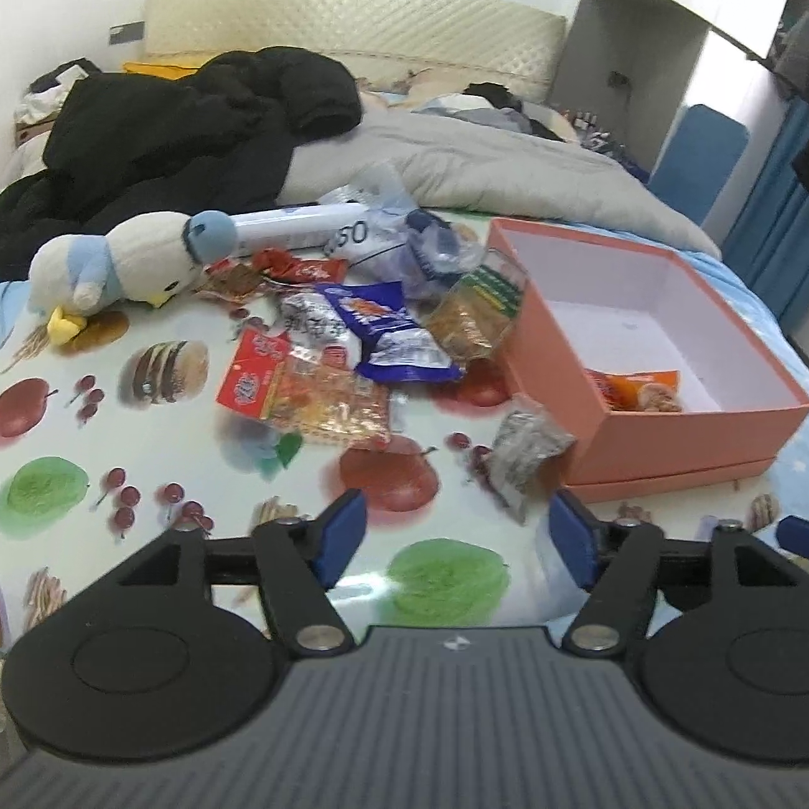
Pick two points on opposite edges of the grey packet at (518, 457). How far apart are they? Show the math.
Real size ≈ 8.3 cm
Edge pixels: (495, 495), (548, 412)
Size in pixels = √((548 - 495)² + (495 - 412)²) = 98 px
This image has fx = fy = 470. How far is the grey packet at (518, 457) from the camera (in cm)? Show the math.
Depth = focal length × real size / size in pixels = 470 × 8.3 / 98 = 39.8 cm
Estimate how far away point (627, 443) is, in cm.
35.0
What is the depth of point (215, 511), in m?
0.32
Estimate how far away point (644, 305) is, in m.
0.69
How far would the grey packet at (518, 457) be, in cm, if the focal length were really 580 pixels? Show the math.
Depth = focal length × real size / size in pixels = 580 × 8.3 / 98 = 49.1 cm
